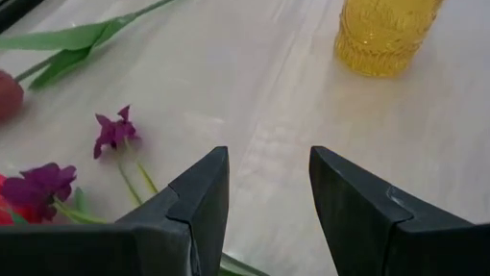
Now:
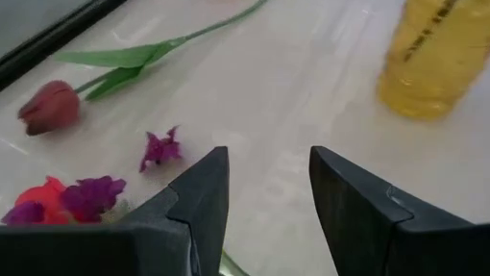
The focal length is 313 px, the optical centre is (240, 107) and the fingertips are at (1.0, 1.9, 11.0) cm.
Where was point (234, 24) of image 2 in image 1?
out of view
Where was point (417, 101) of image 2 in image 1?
[374, 59]
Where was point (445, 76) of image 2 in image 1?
[399, 29]
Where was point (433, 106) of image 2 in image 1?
[391, 62]
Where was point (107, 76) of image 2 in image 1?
[51, 60]
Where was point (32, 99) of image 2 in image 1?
out of view
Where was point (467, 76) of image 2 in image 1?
[420, 27]
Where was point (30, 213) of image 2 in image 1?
out of view
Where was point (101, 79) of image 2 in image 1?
[44, 64]
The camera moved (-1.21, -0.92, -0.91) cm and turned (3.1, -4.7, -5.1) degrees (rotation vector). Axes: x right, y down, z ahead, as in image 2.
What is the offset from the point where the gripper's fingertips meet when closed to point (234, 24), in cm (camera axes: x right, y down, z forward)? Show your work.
Same point in image 1: out of view, so can't triangulate
Depth by eye ≈ 33.9 cm
Right of the camera = (x - centre x) × depth / focal length = (234 - 240) × 33.9 / 313 = -0.6 cm
Down from the camera = (y - centre y) × depth / focal length = (24 - 107) × 33.9 / 313 = -9.0 cm
From the fingertips = (right, down, depth) - fingertips = (-0.6, -9.0, 33.9) - (1.0, 1.9, 11.0) = (-1.6, -10.9, 22.9) cm
Between the fingers? no
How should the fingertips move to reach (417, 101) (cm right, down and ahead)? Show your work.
Same point in image 1: (374, 59)
Lens distortion: small
Without the rotation = (374, 59) rotated by (-3.1, 4.7, 5.1) degrees = (408, 88)
Shift in y = 88 - 101 = -13 px
Pixels from centre = 88 - 107 = -19 px
Depth = (focal length × move down - pixels from centre × move ahead) / shift = (313 × (-0.92) - (-19) × (-0.91)) / (-13) = (-287.96 - 17.29) / (-13) = -305.25 / (-13) = 23.5 cm
Right of the camera ≈ 13.5 cm
Down from the camera ≈ -0.5 cm
From the fingertips = (right, down, depth) - fingertips = (13.5, -0.5, 23.5) - (1.0, 1.9, 11.0) = (12.5, -2.4, 12.5) cm
Between the fingers? no
